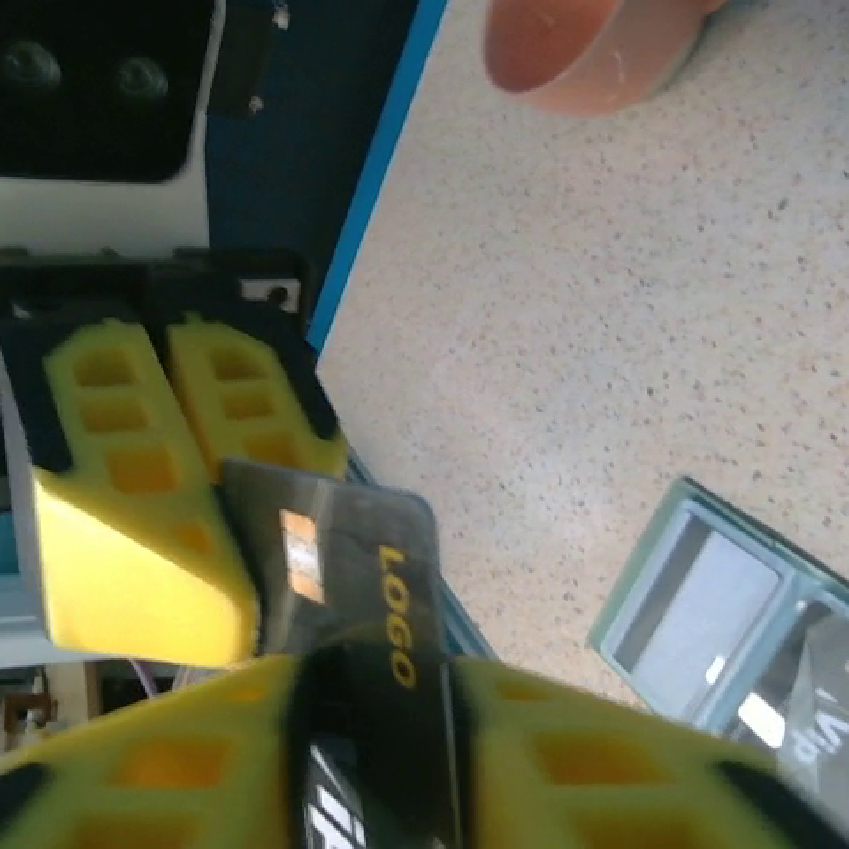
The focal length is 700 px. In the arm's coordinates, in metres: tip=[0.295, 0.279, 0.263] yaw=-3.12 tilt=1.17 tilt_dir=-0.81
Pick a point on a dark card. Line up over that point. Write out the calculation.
Dark card: pixel (361, 595)
Where the gripper would land: (377, 688)
Gap right in the picture ≈ 0.014 m (measured in the arm's xy plane; from this camera angle, the point appears left of the landing spot)
Gap up in the picture ≈ 0.012 m
Picture right, in the arm's axes = (cos(yaw), sin(yaw)) = (cos(-3.12), sin(-3.12)) = (-1.000, -0.022)
Picture up, in the arm's axes = (-sin(yaw), cos(yaw)) = (0.022, -1.000)
Move = gap right × picture right + gap up × picture up = 0.014 × (-1.000, -0.022) + 0.012 × (0.022, -1.000) = (-0.014, -0.012) m
Goal = tip + move = (0.295, 0.279) + (-0.014, -0.012) = (0.281, 0.267) m
Length of the move = √((-0.014)² + (-0.012)²) = 0.018 m
Lined up already (within 0.02 m)? 0.018 < 0.02, so yes
